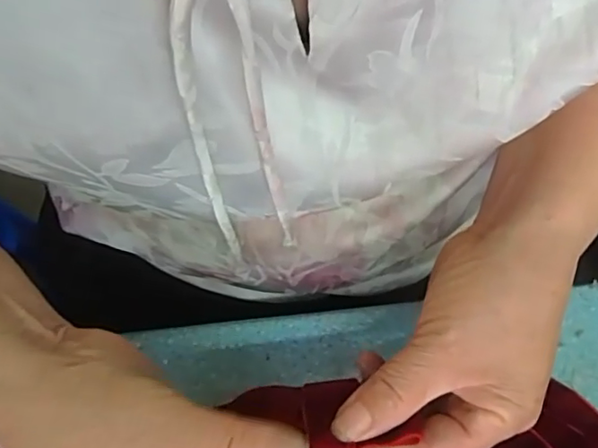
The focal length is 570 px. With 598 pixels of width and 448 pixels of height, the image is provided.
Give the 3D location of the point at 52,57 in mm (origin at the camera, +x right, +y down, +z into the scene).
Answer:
(-74, -49, 188)

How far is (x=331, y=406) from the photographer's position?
23.8 cm

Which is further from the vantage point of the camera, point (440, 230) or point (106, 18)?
point (440, 230)

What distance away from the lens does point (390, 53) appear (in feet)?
0.639

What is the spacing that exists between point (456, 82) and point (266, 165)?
0.076m

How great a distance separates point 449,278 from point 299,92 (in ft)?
0.319

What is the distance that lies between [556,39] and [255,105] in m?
0.102

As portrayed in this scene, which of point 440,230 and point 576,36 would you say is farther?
point 440,230

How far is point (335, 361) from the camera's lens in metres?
0.322

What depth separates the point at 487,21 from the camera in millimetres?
189

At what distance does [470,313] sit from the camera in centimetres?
22.0

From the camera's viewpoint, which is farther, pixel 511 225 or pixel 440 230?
pixel 440 230

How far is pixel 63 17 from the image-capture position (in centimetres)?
18.2

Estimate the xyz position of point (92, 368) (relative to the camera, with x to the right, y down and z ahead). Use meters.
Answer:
(-0.076, 0.055, 0.216)

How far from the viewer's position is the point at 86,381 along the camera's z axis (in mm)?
212

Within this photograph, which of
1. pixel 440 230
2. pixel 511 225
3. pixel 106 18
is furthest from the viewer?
pixel 440 230

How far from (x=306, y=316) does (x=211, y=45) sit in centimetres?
17.7

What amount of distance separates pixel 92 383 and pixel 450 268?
15.0 centimetres

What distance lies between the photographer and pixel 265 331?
12.93 inches

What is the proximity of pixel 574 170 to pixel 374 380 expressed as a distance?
0.403 feet

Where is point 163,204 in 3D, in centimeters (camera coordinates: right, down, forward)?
(-5.7, -0.7, 25.4)

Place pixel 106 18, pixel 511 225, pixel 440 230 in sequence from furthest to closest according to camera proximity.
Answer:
pixel 440 230 → pixel 511 225 → pixel 106 18

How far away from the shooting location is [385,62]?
19.8 cm
